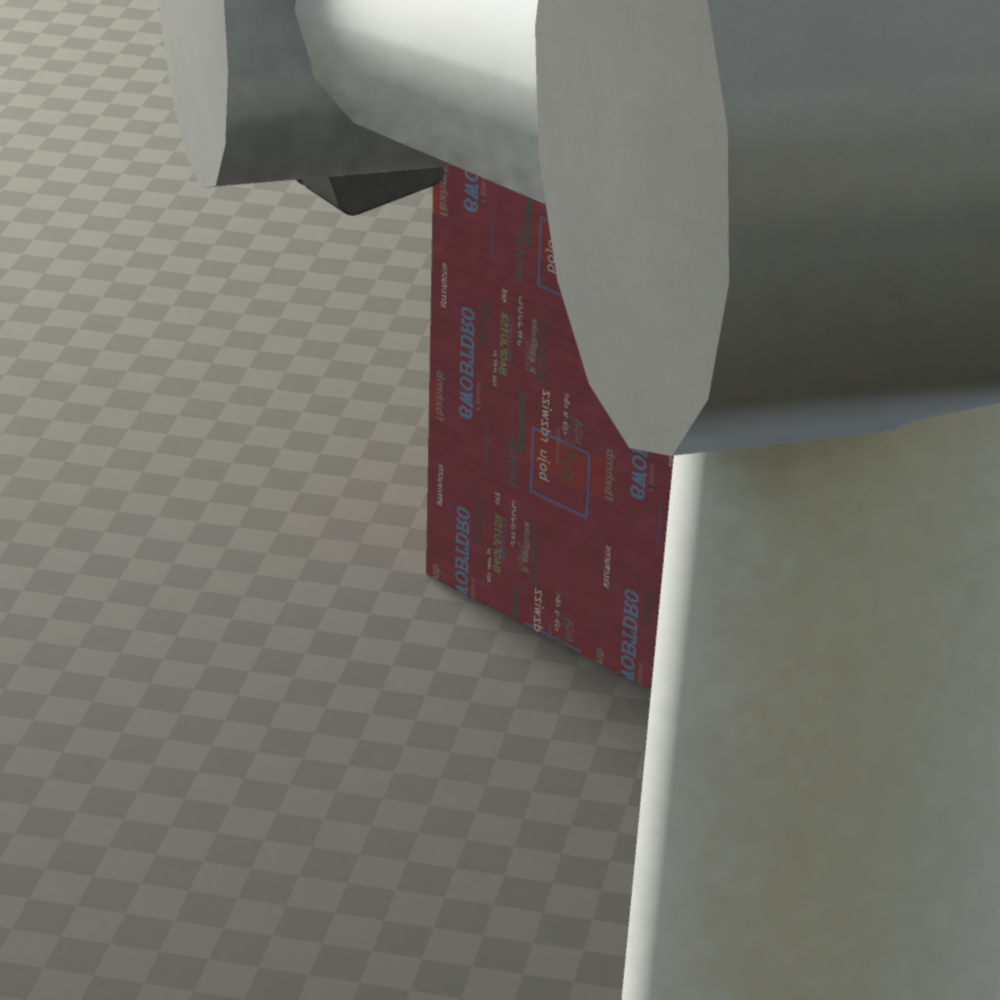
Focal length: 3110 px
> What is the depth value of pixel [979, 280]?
Around 16.2 inches.
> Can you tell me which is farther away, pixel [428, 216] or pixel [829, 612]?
Pixel [428, 216].
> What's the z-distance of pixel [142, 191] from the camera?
Around 54.5 inches.
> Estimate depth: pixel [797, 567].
Around 18.1 inches.
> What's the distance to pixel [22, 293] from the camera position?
Around 50.9 inches.
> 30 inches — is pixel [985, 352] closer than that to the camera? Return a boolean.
True
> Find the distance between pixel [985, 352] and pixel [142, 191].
Around 39.2 inches.
